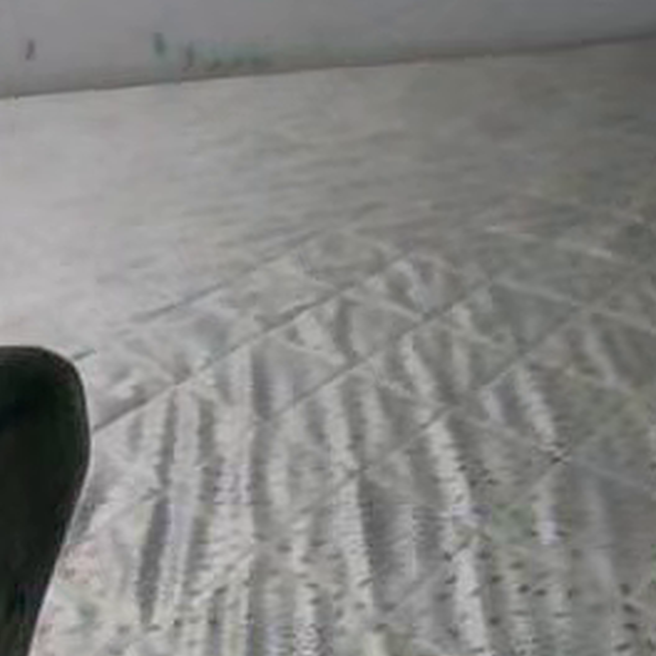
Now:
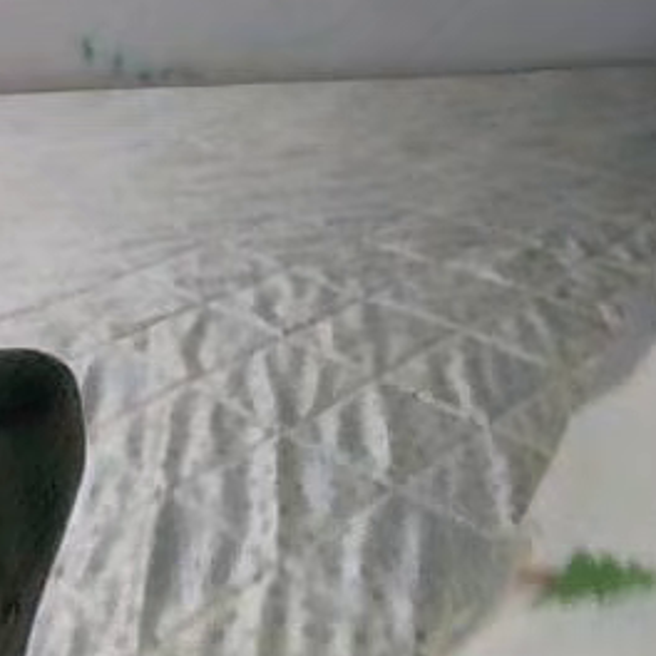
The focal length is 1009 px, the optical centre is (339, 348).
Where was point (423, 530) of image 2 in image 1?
[602, 495]
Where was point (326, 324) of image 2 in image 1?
[460, 307]
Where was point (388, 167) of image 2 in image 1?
[477, 150]
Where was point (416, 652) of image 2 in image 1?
[625, 603]
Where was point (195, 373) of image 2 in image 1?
[351, 360]
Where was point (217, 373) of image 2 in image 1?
[372, 359]
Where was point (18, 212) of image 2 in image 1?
[134, 210]
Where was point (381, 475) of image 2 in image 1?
[550, 447]
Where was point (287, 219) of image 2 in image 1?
[394, 206]
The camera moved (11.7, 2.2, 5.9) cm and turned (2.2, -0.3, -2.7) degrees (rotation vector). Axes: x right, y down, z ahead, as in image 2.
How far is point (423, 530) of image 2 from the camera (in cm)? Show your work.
In image 1: (602, 495)
Lens distortion: small
With the camera's turn undone = (602, 495) rotated by (-2.2, 0.3, 2.7) degrees = (601, 548)
Shift in x = 601 − 423 = 178 px
Pixels from centre = 601 − 339 = 262 px
Depth = (focal length × move right − pixels from centre × move ahead) ÷ shift = (1009 × 11.7 − 262 × 5.9) ÷ 178 = (11805.3 − 1545.8) ÷ 178 = 10259.5 ÷ 178 = 57.6 cm
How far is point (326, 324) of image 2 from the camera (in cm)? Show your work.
In image 1: (460, 307)
Lens distortion: small
With the camera's turn undone = (460, 307) rotated by (-2.2, 0.3, 2.7) degrees = (466, 352)
Shift in x = 466 − 326 = 140 px
Pixels from centre = 466 − 339 = 127 px
Depth = (focal length × move right − pixels from centre × move ahead) ÷ shift = (1009 × 11.7 − 127 × 5.9) ÷ 140 = (11805.3 − 749.3) ÷ 140 = 11056 ÷ 140 = 79.0 cm
